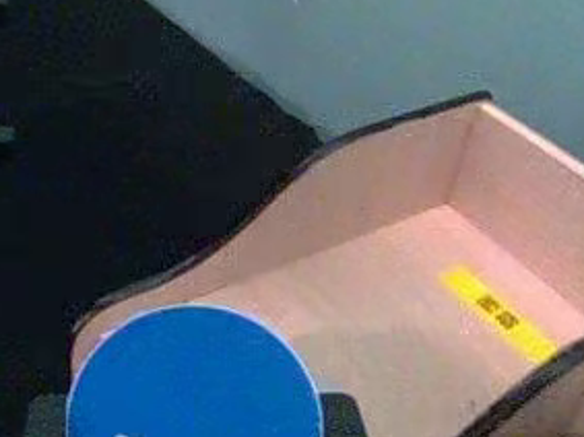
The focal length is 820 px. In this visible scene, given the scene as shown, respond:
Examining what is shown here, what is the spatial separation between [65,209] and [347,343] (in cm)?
22.5

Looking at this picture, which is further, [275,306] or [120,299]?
[275,306]

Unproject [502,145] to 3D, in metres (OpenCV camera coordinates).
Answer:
(0.083, -0.030, 0.343)

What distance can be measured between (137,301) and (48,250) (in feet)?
0.54

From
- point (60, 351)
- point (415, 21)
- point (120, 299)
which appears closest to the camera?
point (120, 299)

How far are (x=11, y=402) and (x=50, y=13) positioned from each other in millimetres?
389

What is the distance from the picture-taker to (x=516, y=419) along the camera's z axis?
25.2 cm

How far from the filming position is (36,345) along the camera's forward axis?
387 mm

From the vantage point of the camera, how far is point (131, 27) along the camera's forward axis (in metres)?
0.64

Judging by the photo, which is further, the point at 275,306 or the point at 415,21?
the point at 415,21

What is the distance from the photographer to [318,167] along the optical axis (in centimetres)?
31.0

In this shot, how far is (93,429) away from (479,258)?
0.24 m

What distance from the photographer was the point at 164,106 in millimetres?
563

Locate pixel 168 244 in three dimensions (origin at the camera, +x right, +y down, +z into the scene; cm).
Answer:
(-7.0, 1.5, 45.6)

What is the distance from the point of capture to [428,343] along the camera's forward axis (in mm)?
315

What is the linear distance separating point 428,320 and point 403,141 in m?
0.07

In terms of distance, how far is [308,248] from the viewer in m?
0.34

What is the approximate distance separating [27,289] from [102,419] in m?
0.29

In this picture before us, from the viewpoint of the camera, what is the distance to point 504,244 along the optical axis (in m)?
0.36

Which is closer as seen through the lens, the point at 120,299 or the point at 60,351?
the point at 120,299

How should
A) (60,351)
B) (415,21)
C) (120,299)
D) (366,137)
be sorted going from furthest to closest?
(415,21) > (60,351) > (366,137) > (120,299)

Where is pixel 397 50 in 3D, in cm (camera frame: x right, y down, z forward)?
(6.0, -9.9, 48.7)

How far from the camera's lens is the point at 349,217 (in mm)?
342
